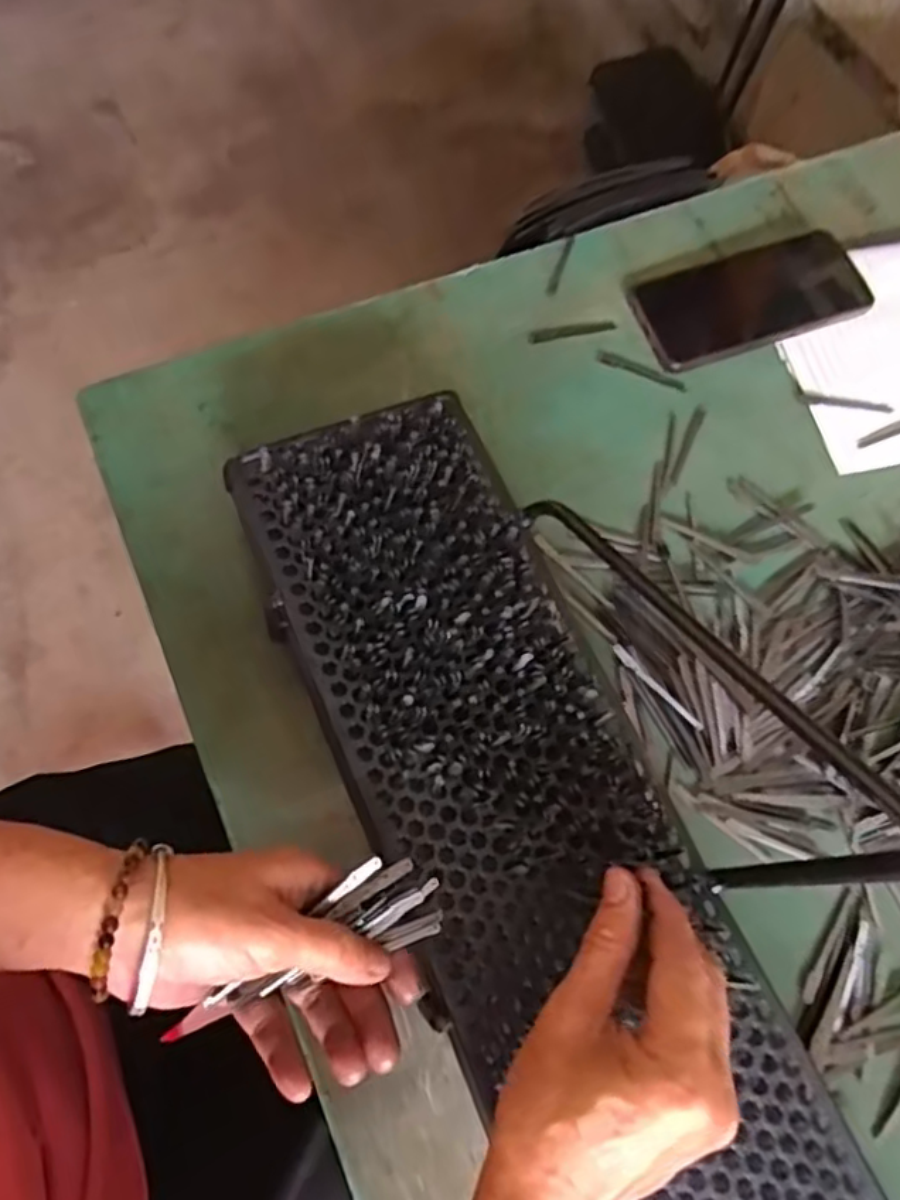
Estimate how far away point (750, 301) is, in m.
0.566
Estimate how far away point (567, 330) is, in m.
0.572
